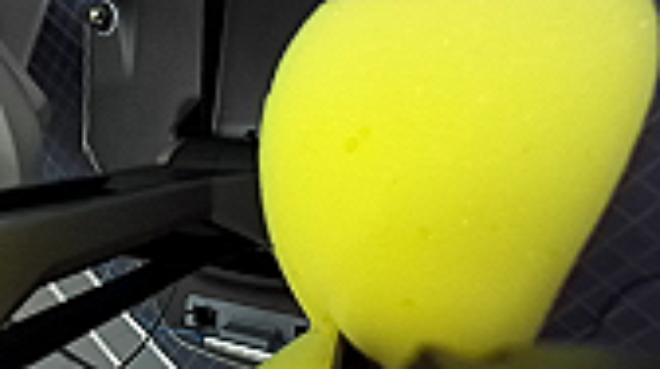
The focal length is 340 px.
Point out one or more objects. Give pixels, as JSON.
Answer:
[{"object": "yellow sponge", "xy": [453, 178]}]

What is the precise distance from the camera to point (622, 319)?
1.777 feet

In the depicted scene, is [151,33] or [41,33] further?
[41,33]

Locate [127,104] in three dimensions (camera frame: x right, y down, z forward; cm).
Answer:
(-28.7, -12.4, 50.9)

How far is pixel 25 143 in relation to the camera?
53.6 centimetres

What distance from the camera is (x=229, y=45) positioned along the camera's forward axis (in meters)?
0.483

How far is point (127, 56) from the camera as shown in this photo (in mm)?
502

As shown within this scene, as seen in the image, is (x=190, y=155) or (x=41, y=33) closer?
(x=190, y=155)

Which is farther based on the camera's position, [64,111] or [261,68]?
[64,111]

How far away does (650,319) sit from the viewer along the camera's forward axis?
0.530 meters

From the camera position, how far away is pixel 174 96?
0.477 meters

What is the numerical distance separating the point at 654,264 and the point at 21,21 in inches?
58.10

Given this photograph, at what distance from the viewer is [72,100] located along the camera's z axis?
951mm

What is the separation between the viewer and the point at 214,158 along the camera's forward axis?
37.6 cm

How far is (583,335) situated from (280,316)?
0.510 m

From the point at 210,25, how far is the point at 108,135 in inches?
9.20

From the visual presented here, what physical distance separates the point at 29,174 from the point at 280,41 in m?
0.454

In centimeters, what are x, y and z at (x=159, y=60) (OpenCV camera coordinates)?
(-22.8, -17.9, 48.3)
